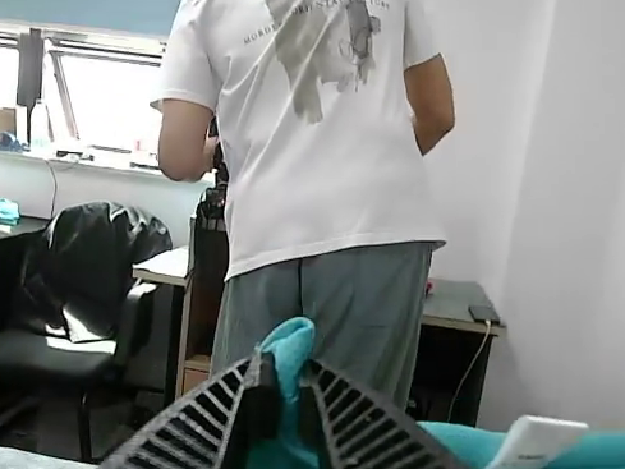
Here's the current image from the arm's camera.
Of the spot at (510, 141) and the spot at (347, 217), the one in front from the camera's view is the spot at (347, 217).
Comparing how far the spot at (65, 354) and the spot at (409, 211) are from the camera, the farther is the spot at (65, 354).
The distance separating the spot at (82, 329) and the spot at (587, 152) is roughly 1.85 m.
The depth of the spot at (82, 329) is 2.15 m.
